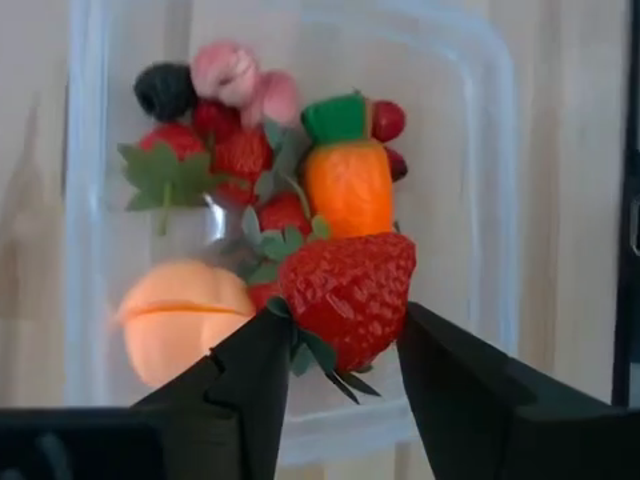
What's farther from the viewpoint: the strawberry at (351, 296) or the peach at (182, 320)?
the peach
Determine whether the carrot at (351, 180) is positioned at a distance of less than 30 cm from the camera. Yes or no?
yes
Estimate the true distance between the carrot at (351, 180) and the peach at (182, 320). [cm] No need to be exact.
about 9 cm
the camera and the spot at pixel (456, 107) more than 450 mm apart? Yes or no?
no
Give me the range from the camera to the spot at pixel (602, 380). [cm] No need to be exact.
about 33 cm
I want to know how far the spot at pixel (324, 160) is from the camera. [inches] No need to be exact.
about 8 in
